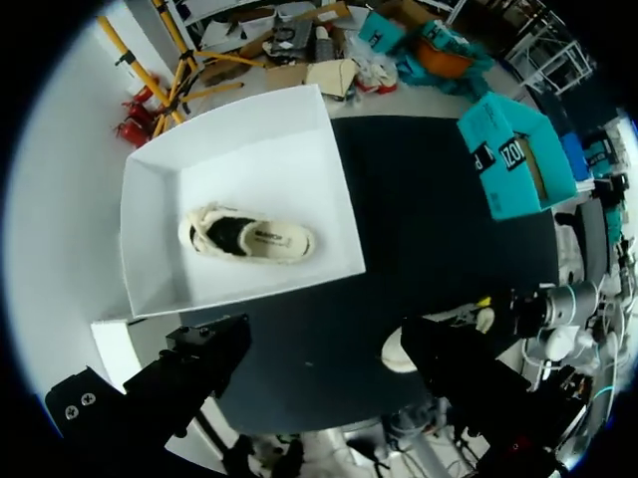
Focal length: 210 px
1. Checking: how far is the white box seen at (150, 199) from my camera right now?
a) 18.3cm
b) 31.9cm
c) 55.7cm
b
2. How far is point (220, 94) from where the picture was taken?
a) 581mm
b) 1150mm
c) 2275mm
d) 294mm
b
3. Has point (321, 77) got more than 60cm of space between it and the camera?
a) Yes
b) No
a
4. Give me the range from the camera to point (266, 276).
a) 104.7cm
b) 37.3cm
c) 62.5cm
b
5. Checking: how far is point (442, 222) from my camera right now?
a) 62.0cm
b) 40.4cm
b
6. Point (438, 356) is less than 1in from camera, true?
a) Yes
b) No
b
